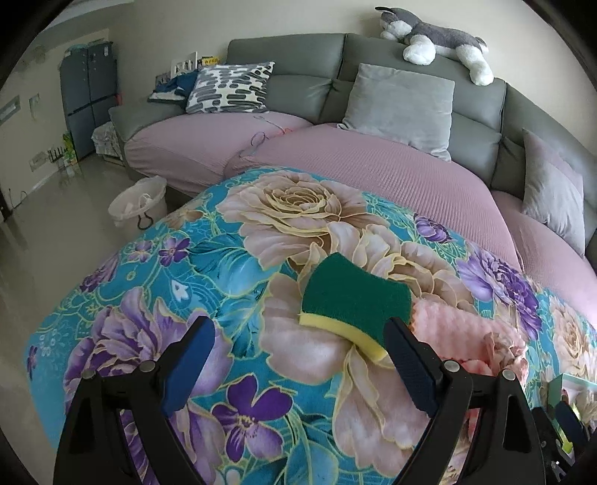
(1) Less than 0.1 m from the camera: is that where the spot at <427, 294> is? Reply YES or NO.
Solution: NO
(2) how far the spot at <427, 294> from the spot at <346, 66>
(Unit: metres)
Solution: 1.108 m
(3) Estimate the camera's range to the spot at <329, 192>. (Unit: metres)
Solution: 0.372 m
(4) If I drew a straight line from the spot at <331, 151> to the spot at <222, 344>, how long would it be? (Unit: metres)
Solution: 0.502 m
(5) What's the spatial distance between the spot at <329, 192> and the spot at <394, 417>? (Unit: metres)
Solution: 0.334 m
